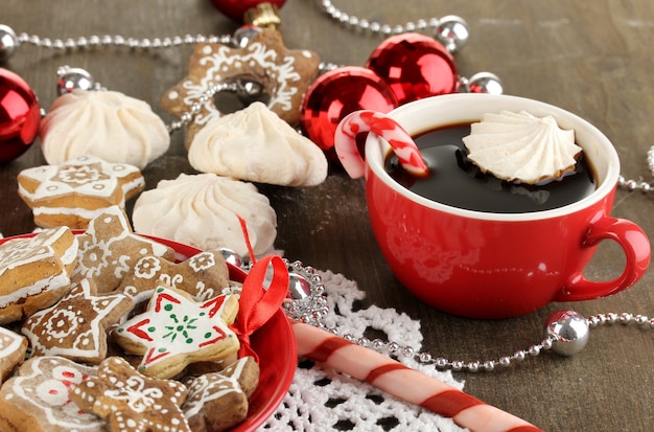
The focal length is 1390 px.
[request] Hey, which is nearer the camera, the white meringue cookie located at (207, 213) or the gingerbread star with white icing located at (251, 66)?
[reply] The white meringue cookie, it seems.
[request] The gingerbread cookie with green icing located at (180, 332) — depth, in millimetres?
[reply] 501 millimetres from the camera.
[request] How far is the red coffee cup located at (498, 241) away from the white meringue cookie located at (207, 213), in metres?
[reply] approx 0.138 metres
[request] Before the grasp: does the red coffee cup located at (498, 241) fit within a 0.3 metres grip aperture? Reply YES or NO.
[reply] YES
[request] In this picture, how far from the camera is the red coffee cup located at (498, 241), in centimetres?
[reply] 53.1 centimetres from the camera.
